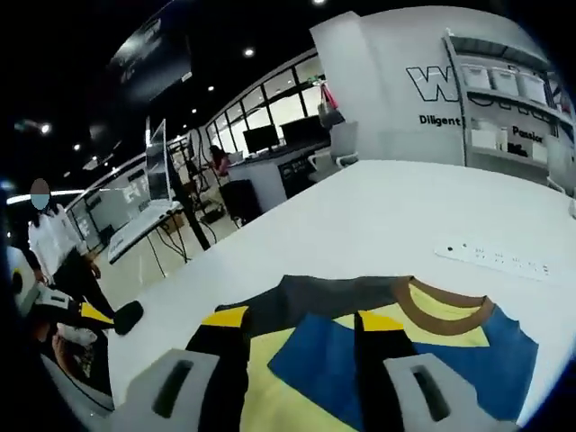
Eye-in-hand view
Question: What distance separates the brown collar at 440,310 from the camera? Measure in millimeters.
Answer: Seen from the camera, the brown collar at 440,310 lies at a depth of 161 millimeters.

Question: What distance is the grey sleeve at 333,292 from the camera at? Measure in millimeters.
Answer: The grey sleeve at 333,292 sits 238 millimeters from the camera.

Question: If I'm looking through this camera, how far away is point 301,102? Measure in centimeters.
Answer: Looking through the camera, point 301,102 is about 306 centimeters away.

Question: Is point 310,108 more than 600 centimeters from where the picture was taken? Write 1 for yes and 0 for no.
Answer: 0

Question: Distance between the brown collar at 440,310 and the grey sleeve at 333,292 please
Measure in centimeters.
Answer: The brown collar at 440,310 and the grey sleeve at 333,292 are 14 centimeters apart.

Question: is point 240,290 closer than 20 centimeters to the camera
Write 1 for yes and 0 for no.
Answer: 0

